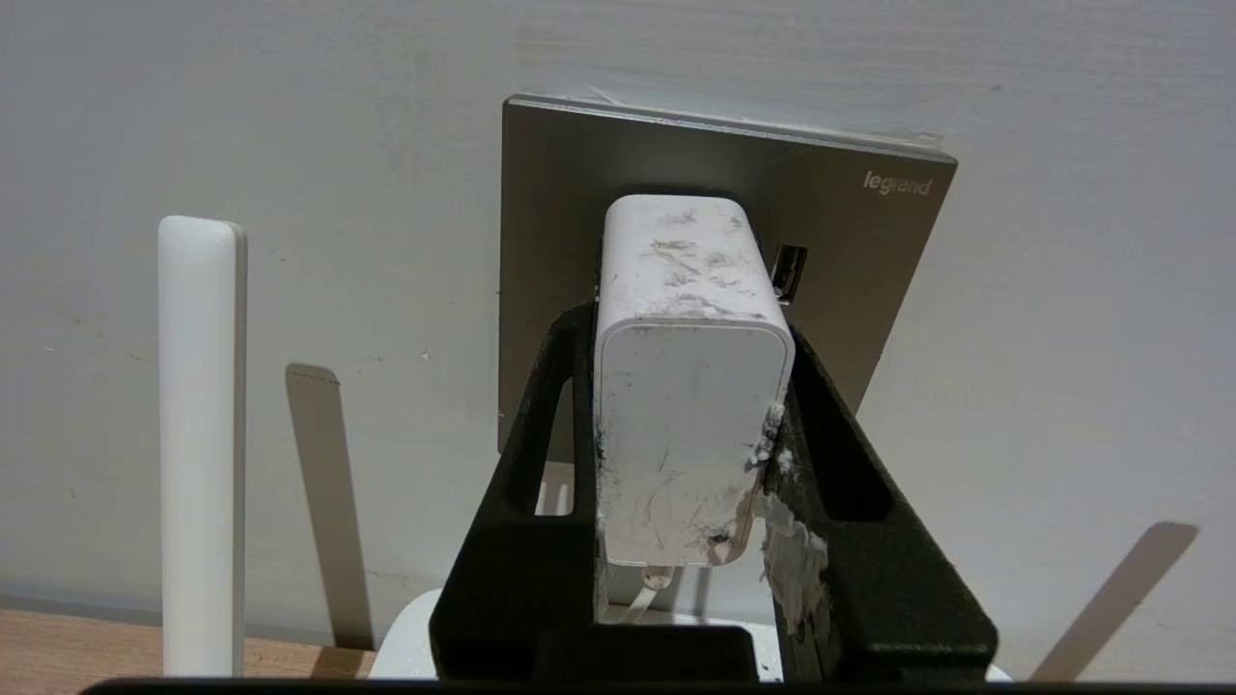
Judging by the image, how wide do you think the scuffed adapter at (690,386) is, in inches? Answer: 1.2 in
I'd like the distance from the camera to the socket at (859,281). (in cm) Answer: 13.7 cm
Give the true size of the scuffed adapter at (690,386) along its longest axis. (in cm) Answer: 7.3 cm
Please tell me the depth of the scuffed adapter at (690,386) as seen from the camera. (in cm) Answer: 10.0 cm
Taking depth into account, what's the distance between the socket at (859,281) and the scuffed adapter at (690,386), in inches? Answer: 2.4 in
